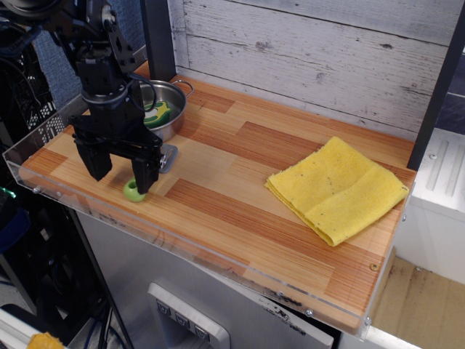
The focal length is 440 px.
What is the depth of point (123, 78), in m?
0.382
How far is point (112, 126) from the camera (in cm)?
40.0
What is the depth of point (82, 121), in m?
0.431
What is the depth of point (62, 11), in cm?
28.7
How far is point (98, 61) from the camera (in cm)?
35.9
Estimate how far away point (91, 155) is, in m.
0.443
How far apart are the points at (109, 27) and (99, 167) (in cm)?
16.8
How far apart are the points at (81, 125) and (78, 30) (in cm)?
12.6
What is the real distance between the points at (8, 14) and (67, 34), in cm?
4.8
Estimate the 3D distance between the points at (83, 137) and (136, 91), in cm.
7.3
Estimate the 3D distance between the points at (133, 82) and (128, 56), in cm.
2.6
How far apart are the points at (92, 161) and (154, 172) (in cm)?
6.3
